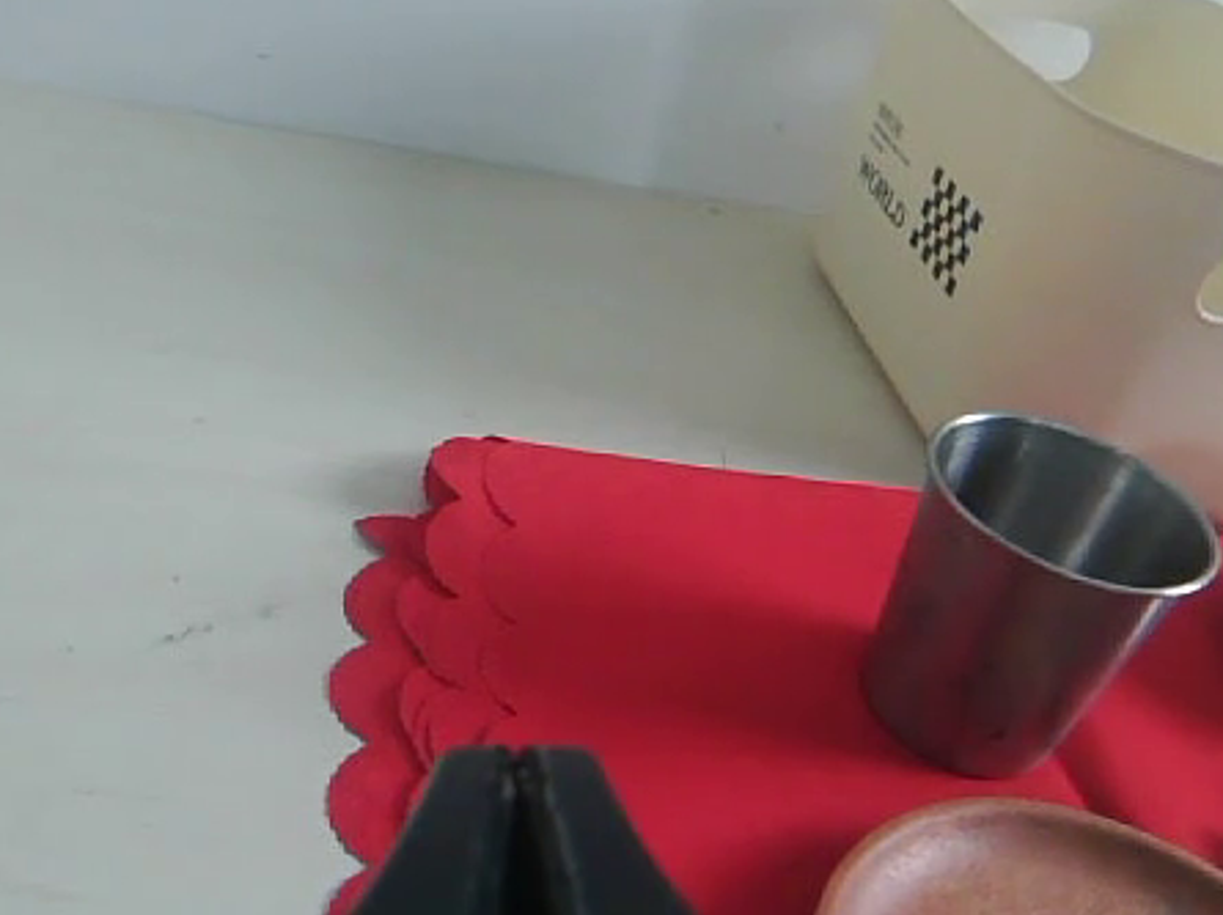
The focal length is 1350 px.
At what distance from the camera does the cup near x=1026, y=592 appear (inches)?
13.0 in

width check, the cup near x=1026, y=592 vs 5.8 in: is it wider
No

